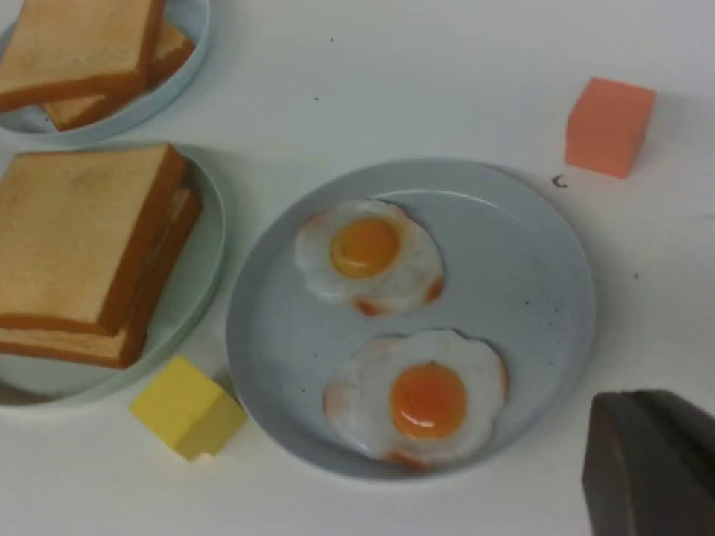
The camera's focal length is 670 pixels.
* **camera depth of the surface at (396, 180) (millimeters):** 392
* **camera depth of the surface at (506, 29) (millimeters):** 458
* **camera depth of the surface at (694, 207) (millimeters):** 354
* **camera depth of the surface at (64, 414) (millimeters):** 369
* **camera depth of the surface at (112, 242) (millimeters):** 364
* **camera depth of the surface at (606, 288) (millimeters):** 340
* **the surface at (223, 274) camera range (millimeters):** 397
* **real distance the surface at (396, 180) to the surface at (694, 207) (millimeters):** 160
